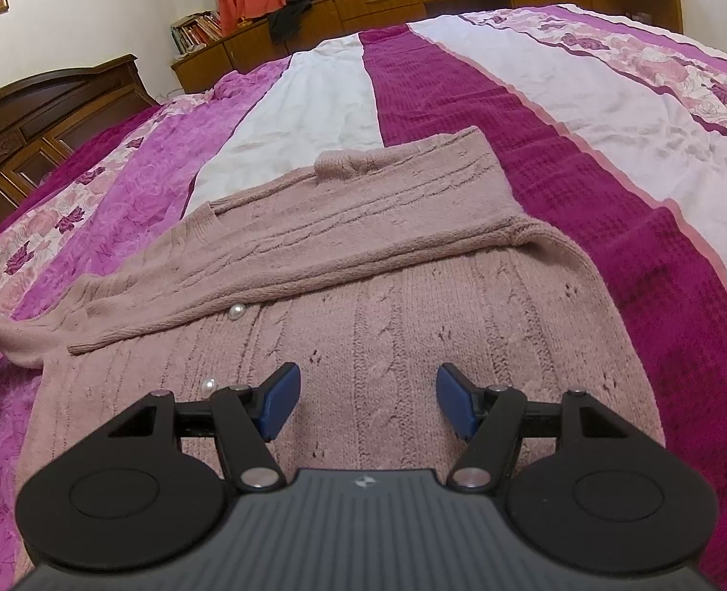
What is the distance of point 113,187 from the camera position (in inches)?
23.27

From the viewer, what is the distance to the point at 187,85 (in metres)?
1.977

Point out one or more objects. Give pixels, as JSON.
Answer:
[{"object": "dusty-pink cable-knit cardigan", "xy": [368, 294]}]

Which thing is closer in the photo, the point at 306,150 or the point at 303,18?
the point at 306,150

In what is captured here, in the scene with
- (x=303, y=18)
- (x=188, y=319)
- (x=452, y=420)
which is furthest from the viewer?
(x=303, y=18)

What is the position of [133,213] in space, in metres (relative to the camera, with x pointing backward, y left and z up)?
(-0.493, 0.382, 0.133)

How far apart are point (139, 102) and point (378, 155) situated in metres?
1.785

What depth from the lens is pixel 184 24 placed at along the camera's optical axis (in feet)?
5.936

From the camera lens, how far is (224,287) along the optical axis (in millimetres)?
246

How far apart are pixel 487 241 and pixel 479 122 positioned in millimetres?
219

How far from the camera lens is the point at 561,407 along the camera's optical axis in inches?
3.22

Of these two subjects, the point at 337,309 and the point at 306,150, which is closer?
the point at 337,309

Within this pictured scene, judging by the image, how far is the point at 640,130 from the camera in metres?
0.253

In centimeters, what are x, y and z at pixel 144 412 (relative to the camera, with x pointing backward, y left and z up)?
(-7.6, 5.6, -3.0)

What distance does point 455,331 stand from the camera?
17.5 cm

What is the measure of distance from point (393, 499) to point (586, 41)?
2.745 feet

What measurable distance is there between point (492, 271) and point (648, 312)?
0.092 m

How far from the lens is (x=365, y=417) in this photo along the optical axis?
0.163 meters
